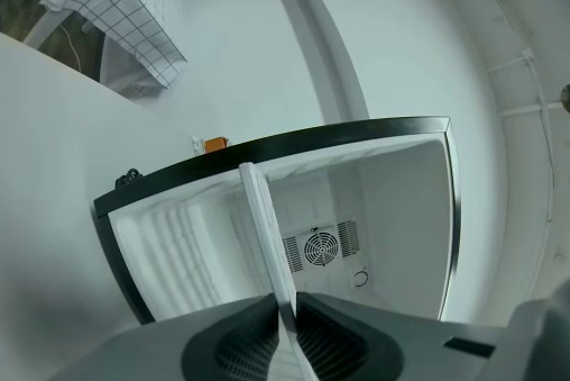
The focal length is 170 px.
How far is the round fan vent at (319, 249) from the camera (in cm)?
42.0
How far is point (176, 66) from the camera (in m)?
0.586
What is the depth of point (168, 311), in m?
0.174
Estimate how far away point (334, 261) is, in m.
0.408
